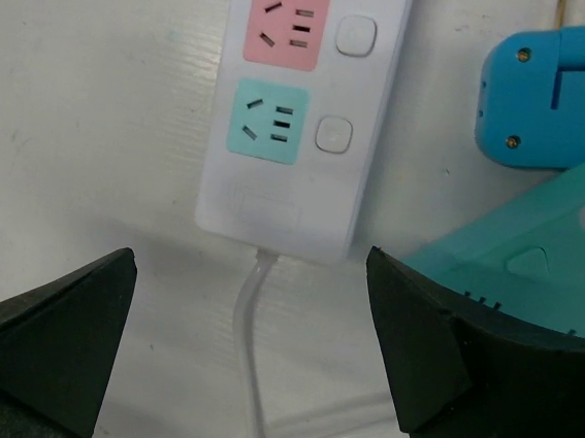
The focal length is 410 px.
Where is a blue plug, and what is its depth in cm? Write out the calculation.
Location: (530, 112)
Endpoints: (530, 32), (530, 167)
Apparent span = 167 - 32 = 135 px
Physical span: about 5.6 cm
Distance = focal length * physical span / apparent span = 410 * 5.6 / 135 = 17.0 cm
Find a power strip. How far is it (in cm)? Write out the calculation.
Location: (315, 35)
Endpoints: (218, 80), (384, 116)
Apparent span = sqrt((384 - 218)^2 + (116 - 80)^2) = 170 px
Physical span: about 7.6 cm
Distance = focal length * physical span / apparent span = 410 * 7.6 / 170 = 18.3 cm
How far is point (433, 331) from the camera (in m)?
0.09
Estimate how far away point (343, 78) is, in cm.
17.3
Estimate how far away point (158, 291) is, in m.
0.25
